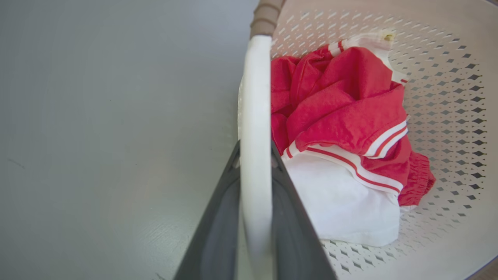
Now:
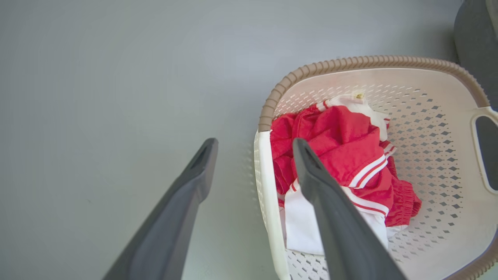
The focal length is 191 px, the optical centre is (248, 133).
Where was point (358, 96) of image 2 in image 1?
[387, 37]
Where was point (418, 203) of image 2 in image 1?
[431, 181]
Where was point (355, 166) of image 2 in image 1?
[373, 130]
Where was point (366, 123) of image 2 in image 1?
[388, 78]
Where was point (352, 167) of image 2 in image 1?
[370, 130]
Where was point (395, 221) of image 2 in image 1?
[405, 200]
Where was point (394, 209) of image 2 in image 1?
[407, 186]
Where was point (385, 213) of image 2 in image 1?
[399, 190]
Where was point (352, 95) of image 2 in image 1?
[379, 36]
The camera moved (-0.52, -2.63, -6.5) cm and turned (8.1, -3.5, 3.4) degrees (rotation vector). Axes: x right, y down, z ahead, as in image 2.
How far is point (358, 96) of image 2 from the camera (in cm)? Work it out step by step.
Match in image 1: (387, 37)
Lens distortion: small
With the camera's turn undone = (387, 37) rotated by (-8.1, 3.5, -3.4) degrees = (391, 57)
Disparity in y = 57 - 96 = -39 px
Pixels from centre = 57 - 133 = -76 px
Depth = (focal length · move down - pixels from centre · move ahead) / disparity = (191 · (-2.63) - (-76) · (-6.5)) / (-39) = (-502.33 - 494) / (-39) = -996.33 / (-39) = 25.5 cm
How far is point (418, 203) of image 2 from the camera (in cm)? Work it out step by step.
Match in image 1: (431, 181)
Lens distortion: too large to triangulate
Depth by eye ≈ 25.3 cm
